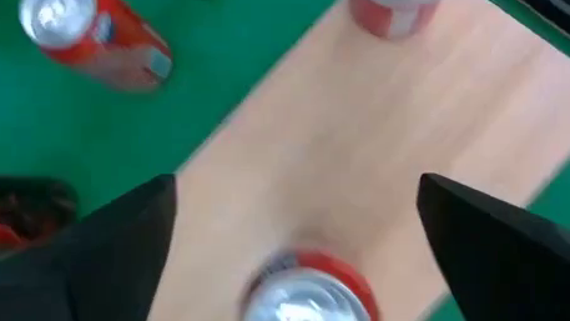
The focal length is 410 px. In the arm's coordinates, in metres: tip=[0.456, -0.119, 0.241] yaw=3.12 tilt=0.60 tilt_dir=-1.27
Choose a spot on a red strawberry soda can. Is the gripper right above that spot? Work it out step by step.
Red strawberry soda can: pixel (308, 307)
Going straight down, the gripper lands at: (339, 208)
Error right in the image ≈ -0.013 m
Error up in the image ≈ -0.051 m
Image right, in the arm's axes = (cos(yaw), sin(yaw)) = (cos(3.12), sin(3.12)) = (-1.000, 0.022)
Image up, in the arm's axes = (-sin(yaw), cos(yaw)) = (-0.022, -1.000)
Move = error right * image right + error up * image up = -0.013 * (-1.000, 0.022) + (-0.051) * (-0.022, -1.000) = (0.014, 0.051) m
Goal = tip + move = (0.456, -0.119) + (0.014, 0.051) = (0.470, -0.068) m
Length of the move = sqrt(0.014^2 + 0.051^2) = 0.053 m
Lined up (within 0.02 m)? 0.053 >= 0.02, so no
